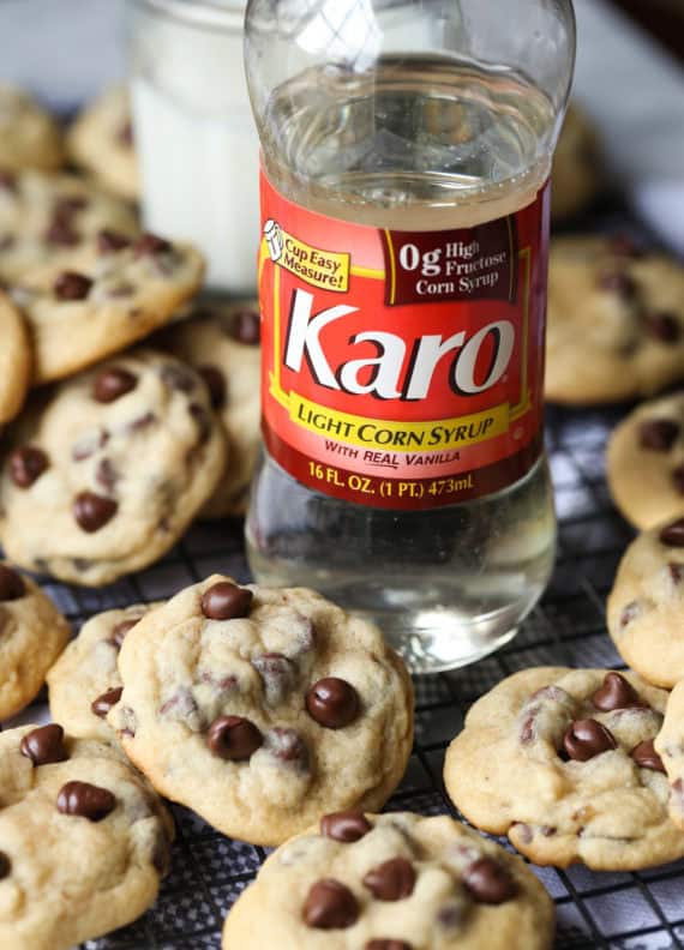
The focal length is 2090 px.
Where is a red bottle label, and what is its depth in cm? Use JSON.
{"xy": [403, 354], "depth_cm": 43.2}
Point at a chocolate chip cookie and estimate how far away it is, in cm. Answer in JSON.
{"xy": [262, 708], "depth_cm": 42.5}
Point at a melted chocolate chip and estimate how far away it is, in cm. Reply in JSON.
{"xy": [85, 800], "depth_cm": 41.0}
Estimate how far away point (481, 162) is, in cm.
45.8
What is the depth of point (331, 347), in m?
0.44
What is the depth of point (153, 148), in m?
0.58
